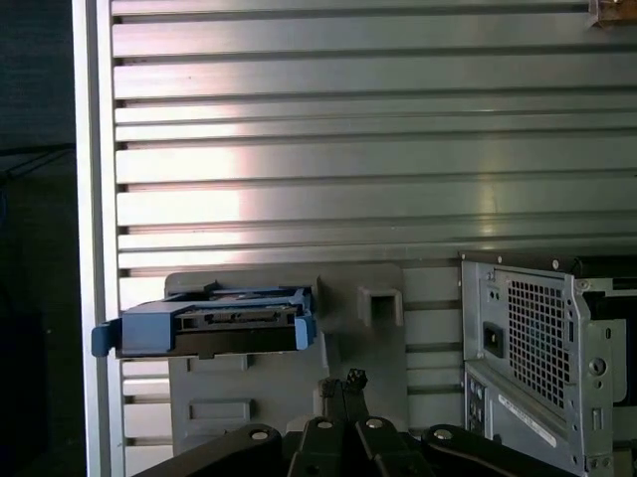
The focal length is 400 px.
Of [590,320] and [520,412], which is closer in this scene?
[590,320]

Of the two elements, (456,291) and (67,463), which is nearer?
(456,291)

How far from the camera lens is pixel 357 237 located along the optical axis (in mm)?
368

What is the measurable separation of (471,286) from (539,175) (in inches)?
4.98

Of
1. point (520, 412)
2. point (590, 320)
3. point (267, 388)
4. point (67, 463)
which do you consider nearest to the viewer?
point (590, 320)

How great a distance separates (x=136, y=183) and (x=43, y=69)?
118.6 cm

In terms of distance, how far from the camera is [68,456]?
1162 mm

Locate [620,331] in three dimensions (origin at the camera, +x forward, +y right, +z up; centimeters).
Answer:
(19.9, 15.4, -4.5)

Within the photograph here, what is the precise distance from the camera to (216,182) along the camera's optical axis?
367 millimetres

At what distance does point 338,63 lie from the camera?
367 millimetres

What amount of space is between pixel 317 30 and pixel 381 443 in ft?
1.200

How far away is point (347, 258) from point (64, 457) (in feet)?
4.204

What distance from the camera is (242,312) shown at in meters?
0.217

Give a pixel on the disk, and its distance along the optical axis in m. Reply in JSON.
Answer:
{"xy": [215, 322], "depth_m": 0.214}

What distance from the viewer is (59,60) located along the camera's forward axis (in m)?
1.207

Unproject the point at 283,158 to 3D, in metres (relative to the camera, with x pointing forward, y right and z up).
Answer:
(0.367, -0.033, 0.079)

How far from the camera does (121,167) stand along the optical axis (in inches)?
14.45

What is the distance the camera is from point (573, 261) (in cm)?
20.0
